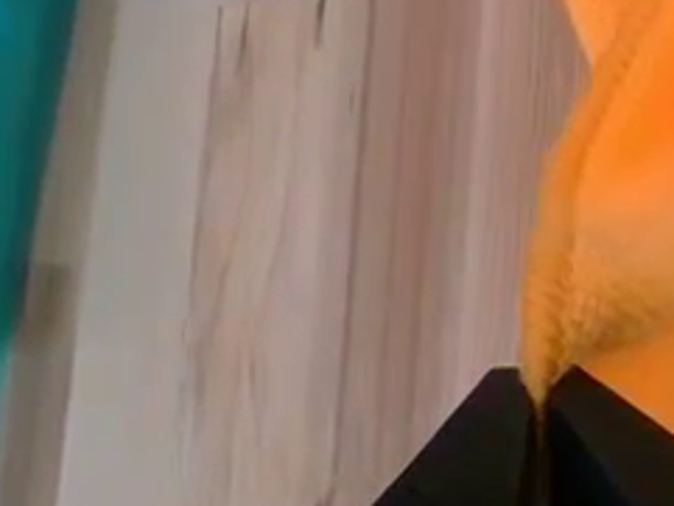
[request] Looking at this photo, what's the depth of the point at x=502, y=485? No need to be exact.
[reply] ~7 cm
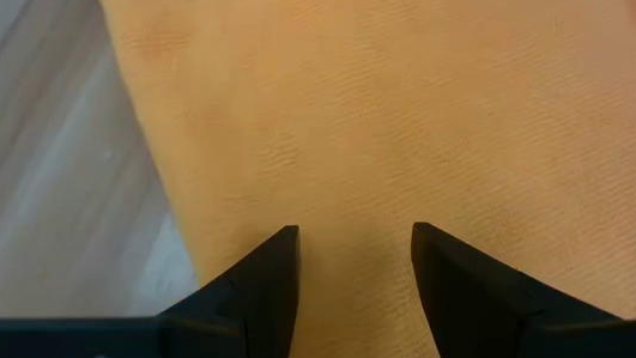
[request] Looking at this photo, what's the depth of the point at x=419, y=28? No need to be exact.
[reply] ~14 cm
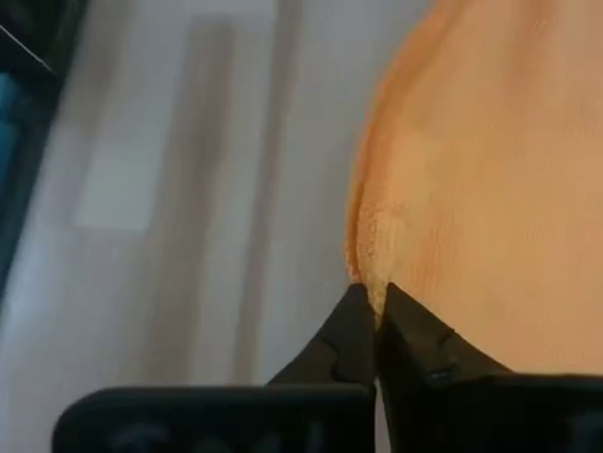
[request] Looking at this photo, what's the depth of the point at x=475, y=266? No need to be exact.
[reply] ~15 cm
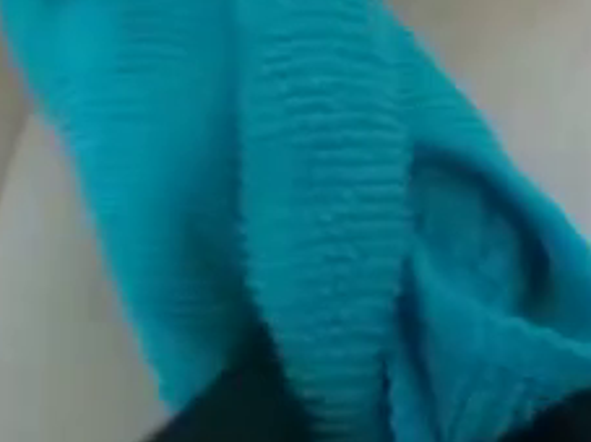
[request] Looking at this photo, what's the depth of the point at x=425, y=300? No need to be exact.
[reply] ~8 cm
